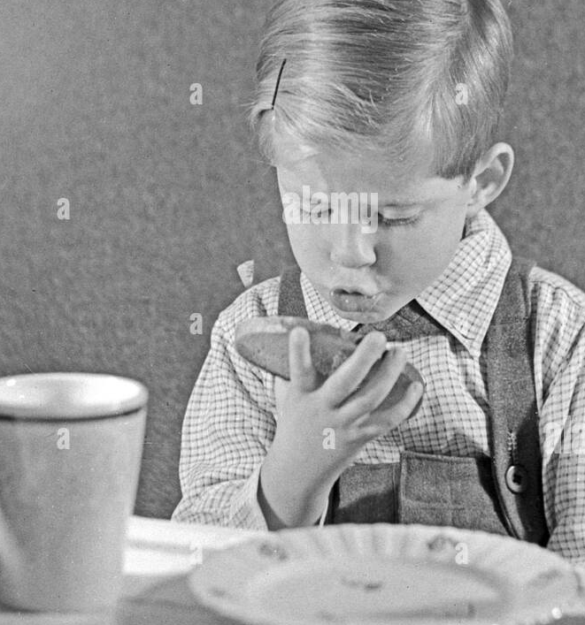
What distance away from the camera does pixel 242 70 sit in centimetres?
99

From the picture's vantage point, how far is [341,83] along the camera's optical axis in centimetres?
94

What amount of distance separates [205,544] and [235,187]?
0.30m

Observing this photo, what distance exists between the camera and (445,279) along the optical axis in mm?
974

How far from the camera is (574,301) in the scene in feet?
3.31

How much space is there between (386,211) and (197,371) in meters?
0.20

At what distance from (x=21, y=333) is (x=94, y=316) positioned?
0.06m

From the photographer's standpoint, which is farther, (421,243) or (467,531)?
(421,243)

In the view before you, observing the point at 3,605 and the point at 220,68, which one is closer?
the point at 3,605

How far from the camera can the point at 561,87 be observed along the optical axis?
0.99 m

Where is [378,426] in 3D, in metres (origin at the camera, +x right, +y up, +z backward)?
(0.06, -0.08, -0.92)

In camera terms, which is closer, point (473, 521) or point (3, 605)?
point (3, 605)

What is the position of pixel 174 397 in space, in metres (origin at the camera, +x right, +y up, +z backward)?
(-0.09, -0.07, -1.02)

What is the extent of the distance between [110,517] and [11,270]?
1.17ft

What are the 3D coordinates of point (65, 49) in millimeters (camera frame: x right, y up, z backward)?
(-174, 202, -999)

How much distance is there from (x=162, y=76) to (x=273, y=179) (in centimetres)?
12

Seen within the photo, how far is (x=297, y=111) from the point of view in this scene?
3.14 ft

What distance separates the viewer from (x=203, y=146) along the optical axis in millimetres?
1016

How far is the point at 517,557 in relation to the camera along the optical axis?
0.75 m

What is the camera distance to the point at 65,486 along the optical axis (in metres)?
0.70

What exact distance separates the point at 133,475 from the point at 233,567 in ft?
0.27
